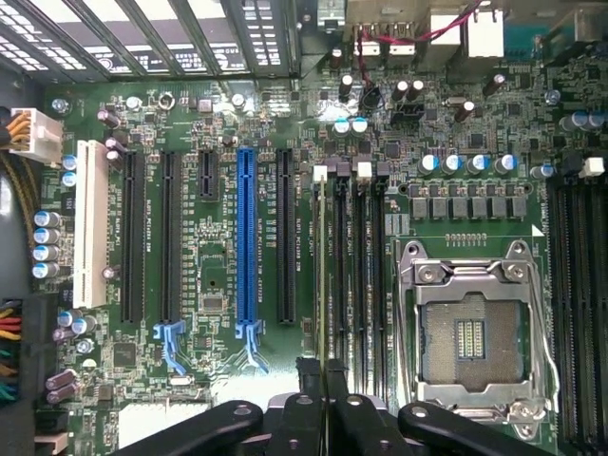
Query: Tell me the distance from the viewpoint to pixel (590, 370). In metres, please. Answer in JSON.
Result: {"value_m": 0.191}
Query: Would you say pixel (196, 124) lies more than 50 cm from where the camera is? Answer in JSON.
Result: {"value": false}
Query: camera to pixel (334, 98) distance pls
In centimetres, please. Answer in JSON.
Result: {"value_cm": 20.5}
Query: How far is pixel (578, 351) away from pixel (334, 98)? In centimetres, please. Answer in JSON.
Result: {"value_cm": 18.5}
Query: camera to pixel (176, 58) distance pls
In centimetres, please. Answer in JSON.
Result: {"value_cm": 18.7}
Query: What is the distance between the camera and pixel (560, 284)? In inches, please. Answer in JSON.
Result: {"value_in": 7.6}
